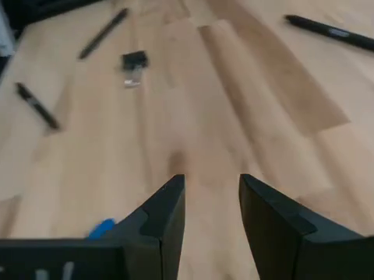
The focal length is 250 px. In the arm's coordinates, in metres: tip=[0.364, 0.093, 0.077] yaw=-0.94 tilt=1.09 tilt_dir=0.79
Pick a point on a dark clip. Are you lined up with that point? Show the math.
Dark clip: at (133, 63)
Going straight down, the gripper lands at: (242, 244)
Offset right in the image: about -0.108 m
Offset up in the image: about 0.230 m
Image right, in the arm's axes = (cos(yaw), sin(yaw)) = (cos(-0.94), sin(-0.94)) = (0.590, -0.808)
Image up, in the arm's axes = (-sin(yaw), cos(yaw)) = (0.808, 0.590)
Move = offset right * image right + offset up * image up = -0.108 * (0.590, -0.808) + 0.230 * (0.808, 0.590) = (0.122, 0.223) m
Goal = tip + move = (0.364, 0.093) + (0.122, 0.223) = (0.486, 0.316) m
Distance to move = sqrt(0.122^2 + 0.223^2) = 0.254 m
Lined up (within 0.02 m)? 0.254 >= 0.02, so no
